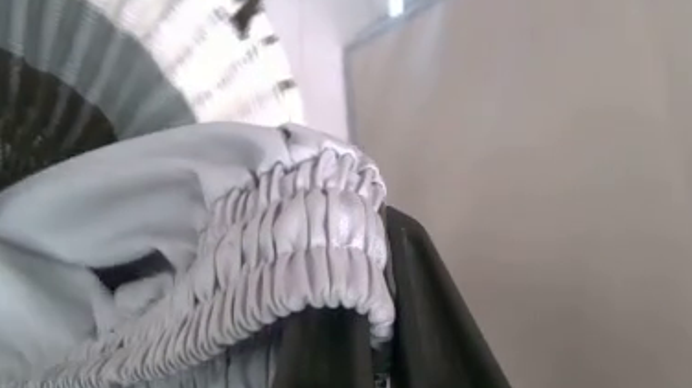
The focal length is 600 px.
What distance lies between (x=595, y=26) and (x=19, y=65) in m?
0.766

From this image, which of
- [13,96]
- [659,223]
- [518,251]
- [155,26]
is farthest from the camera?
[518,251]

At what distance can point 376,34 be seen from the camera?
122.5cm

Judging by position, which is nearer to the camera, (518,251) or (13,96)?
(13,96)

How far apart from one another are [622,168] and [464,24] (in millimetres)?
398

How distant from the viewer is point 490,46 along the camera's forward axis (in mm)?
1018

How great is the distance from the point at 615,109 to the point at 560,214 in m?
0.160

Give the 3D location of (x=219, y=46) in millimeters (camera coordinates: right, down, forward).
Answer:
(-108, -125, 510)

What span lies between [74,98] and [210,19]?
0.836ft

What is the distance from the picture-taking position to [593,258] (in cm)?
82.0

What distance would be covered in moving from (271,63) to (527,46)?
603 millimetres

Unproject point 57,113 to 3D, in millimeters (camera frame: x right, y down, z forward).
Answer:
(-332, -93, 670)

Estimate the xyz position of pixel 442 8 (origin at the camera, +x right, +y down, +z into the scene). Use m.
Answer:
(0.174, -0.338, 1.122)

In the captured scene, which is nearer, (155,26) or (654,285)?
(155,26)

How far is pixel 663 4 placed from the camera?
827 millimetres

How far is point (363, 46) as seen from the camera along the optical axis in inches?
48.40

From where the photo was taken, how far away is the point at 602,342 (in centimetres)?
78.8

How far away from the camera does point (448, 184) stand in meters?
1.012

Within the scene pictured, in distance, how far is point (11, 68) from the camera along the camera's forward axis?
640mm

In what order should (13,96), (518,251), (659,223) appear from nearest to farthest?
(13,96), (659,223), (518,251)

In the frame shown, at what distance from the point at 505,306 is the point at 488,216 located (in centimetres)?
14.5

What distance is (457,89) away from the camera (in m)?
1.046
